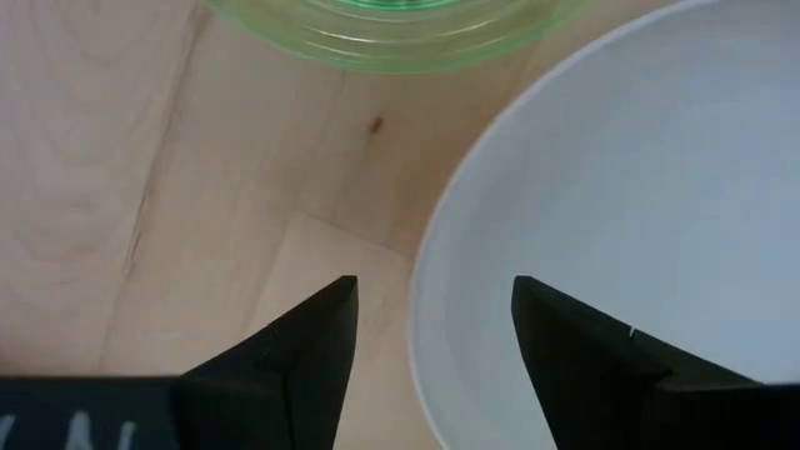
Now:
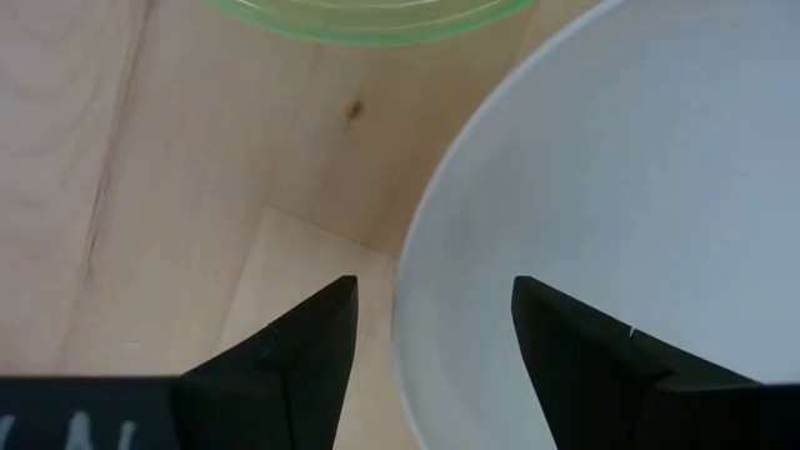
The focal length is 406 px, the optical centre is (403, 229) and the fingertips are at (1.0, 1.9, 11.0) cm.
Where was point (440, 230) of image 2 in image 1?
[452, 234]
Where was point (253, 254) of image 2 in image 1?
[280, 254]
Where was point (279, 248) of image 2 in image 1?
[305, 248]
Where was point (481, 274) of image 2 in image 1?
[488, 273]
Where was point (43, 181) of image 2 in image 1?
[93, 187]
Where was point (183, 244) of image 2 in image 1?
[217, 245]
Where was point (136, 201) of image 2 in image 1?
[177, 206]
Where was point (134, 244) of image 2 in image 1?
[173, 244]
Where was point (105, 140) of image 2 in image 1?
[152, 150]
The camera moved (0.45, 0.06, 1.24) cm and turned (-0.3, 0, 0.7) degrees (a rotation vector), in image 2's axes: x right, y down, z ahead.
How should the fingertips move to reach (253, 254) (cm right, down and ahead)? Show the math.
Match in image 1: (280, 254)
Lens distortion: small
Without the rotation = (280, 254) rotated by (0.3, 0, -0.7) degrees = (280, 253)
Shift in x = 280 - 253 = 27 px
Pixels from centre = 280 - 403 = -123 px
Depth = (focal length × move right - pixels from centre × move ahead) / shift = (406 × 0.45 - (-123) × 1.24) / 27 = (182.7 - (-152.52)) / 27 = 335.22 / 27 = 12.4 cm
Right of the camera = (x - centre x) × depth / focal length = (253 - 403) × 12.4 / 406 = -4.6 cm
Down from the camera = (y - centre y) × depth / focal length = (254 - 229) × 12.4 / 406 = 0.8 cm
Offset = (right, down, depth) - fingertips = (-4.6, 0.8, 12.4) - (1.0, 1.9, 11.0) = (-5.6, -1.1, 1.4) cm
Between the fingers? no
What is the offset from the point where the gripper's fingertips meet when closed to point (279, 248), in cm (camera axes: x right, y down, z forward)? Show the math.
Match in image 1: (305, 248)
Lens distortion: small
Without the rotation = (305, 248) rotated by (0.3, 0, -0.7) degrees = (305, 247)
Shift in x = 305 - 279 = 26 px
Pixels from centre = 305 - 403 = -98 px
Depth = (focal length × move right - pixels from centre × move ahead) / shift = (406 × 0.45 - (-98) × 1.24) / 26 = (182.7 - (-121.52)) / 26 = 304.22 / 26 = 11.7 cm
Right of the camera = (x - centre x) × depth / focal length = (279 - 403) × 11.7 / 406 = -3.6 cm
Down from the camera = (y - centre y) × depth / focal length = (248 - 229) × 11.7 / 406 = 0.5 cm
Offset = (right, down, depth) - fingertips = (-3.6, 0.5, 11.7) - (1.0, 1.9, 11.0) = (-4.6, -1.4, 0.7) cm
Between the fingers? maybe
